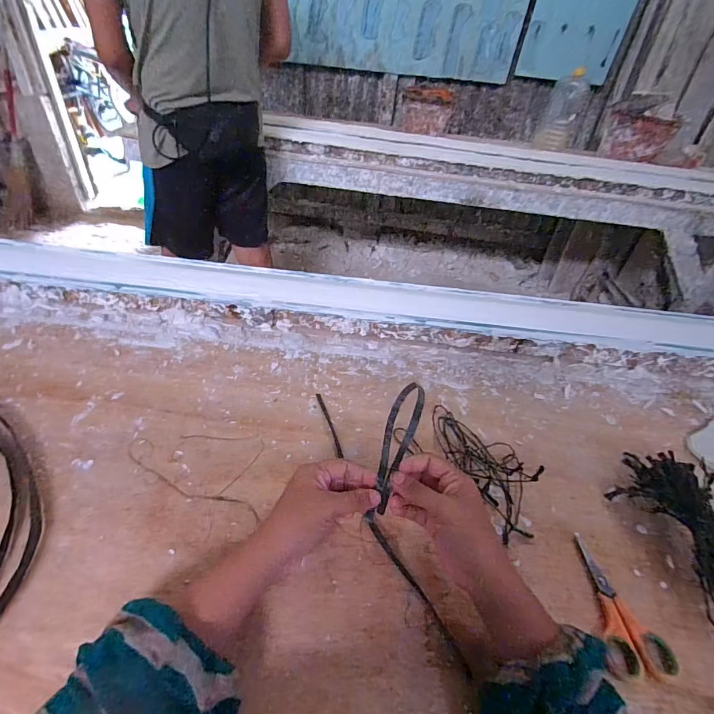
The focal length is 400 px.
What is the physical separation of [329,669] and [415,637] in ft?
0.25

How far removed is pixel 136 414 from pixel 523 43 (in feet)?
7.36

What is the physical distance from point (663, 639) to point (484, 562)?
0.626 feet

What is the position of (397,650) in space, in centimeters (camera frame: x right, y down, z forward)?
(3.2, 24.4, 35.1)

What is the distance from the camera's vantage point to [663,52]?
169.5 cm

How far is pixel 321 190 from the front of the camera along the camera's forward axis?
226.4 centimetres

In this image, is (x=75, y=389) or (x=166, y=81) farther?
(x=166, y=81)

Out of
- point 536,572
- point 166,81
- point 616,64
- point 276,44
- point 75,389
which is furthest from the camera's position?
point 616,64

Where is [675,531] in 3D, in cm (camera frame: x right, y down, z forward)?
(32.9, 17.9, 44.5)

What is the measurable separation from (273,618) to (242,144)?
1.11 m

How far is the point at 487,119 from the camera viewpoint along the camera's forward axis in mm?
2032

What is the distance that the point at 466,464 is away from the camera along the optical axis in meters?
0.48

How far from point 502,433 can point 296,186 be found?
6.863ft

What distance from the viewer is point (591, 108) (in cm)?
198.5

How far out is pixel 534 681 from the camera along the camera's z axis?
29.9 centimetres

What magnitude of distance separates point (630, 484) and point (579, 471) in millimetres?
52

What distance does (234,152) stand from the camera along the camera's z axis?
1.05 m

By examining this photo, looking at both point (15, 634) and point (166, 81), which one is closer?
point (15, 634)

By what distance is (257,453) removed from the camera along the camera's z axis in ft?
1.52

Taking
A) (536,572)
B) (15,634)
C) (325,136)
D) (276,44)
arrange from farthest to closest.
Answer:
1. (325,136)
2. (276,44)
3. (536,572)
4. (15,634)

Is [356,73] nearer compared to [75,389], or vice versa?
[75,389]

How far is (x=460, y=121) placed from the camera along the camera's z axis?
2.06 m

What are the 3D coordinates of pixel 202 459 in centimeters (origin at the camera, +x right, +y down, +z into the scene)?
(-17.6, 11.5, 44.6)
